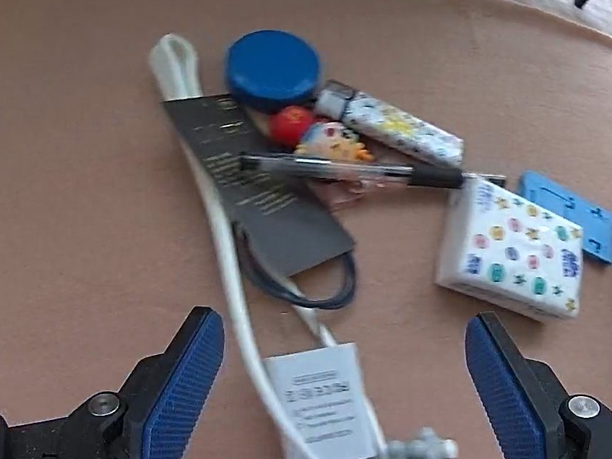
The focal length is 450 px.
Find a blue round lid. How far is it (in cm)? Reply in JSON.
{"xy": [272, 70], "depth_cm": 22.0}
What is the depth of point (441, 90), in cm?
26.5
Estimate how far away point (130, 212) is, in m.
0.182
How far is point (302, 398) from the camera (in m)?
0.149
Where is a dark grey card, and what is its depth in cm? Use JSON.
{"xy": [289, 227], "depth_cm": 18.8}
